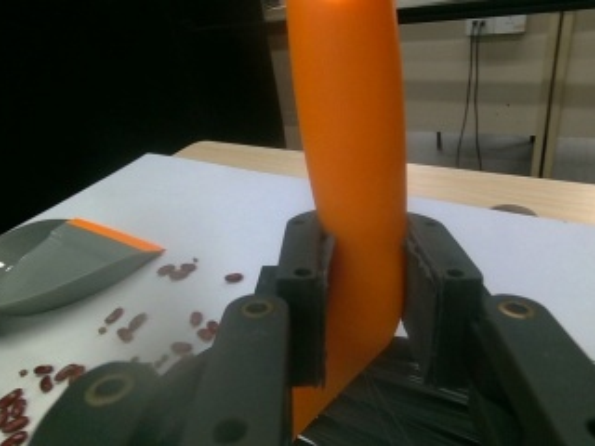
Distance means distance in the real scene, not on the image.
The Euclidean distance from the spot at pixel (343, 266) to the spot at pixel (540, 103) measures 142.1 cm.
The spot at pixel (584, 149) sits 158.8 cm from the camera.
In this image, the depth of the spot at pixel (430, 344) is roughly 7.6 cm.
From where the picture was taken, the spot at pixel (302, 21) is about 8.1 cm away.
